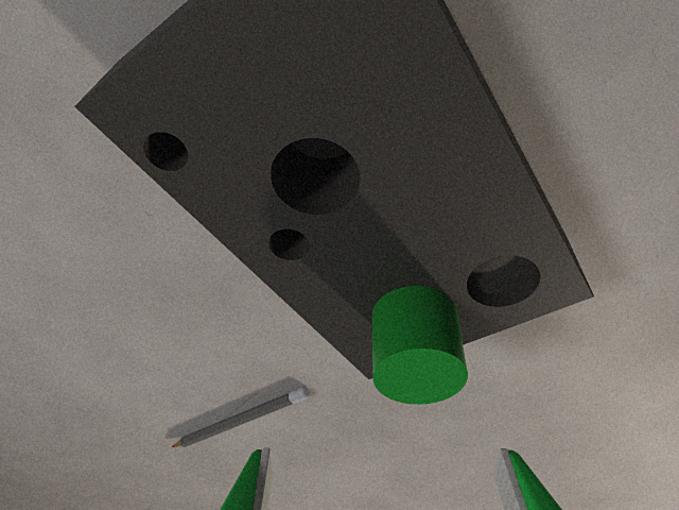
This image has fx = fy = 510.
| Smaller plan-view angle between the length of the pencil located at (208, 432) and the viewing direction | 51 deg |
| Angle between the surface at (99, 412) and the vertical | 90 deg |
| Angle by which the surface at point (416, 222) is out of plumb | 90 deg |
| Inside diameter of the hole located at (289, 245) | 0.7 in |
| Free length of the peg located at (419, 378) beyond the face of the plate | 1.4 in |
